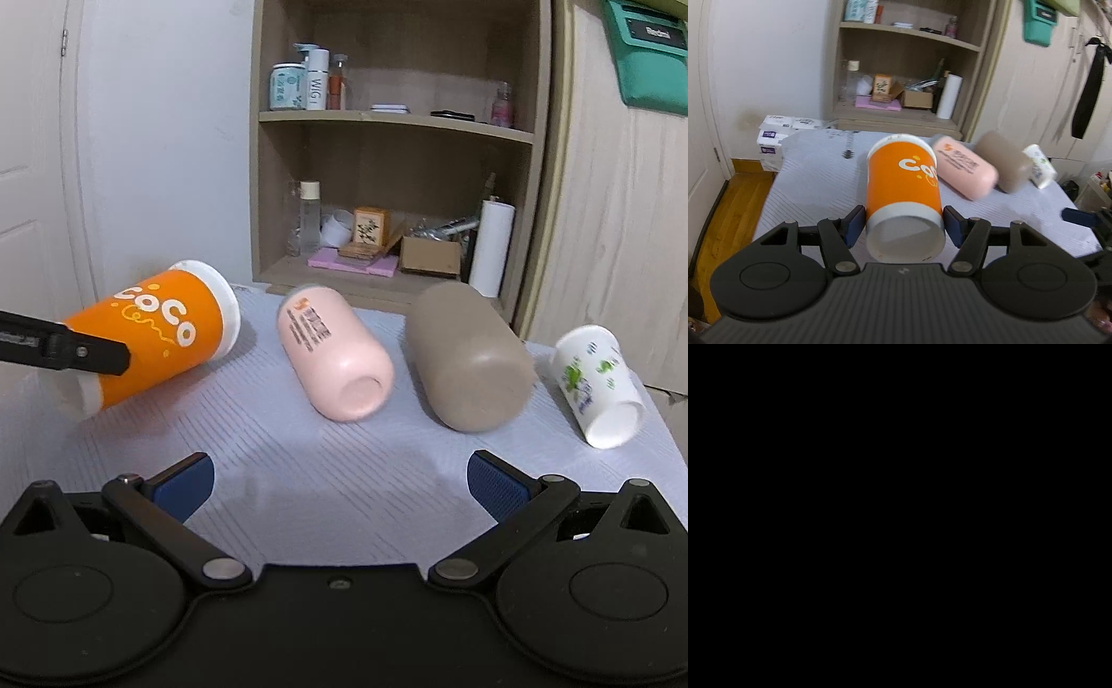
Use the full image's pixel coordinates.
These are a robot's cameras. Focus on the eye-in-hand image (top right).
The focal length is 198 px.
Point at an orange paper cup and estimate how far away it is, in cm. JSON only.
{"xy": [902, 182], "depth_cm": 14.6}
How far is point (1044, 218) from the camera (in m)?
0.28
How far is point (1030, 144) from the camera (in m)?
0.77
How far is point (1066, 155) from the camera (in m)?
0.88
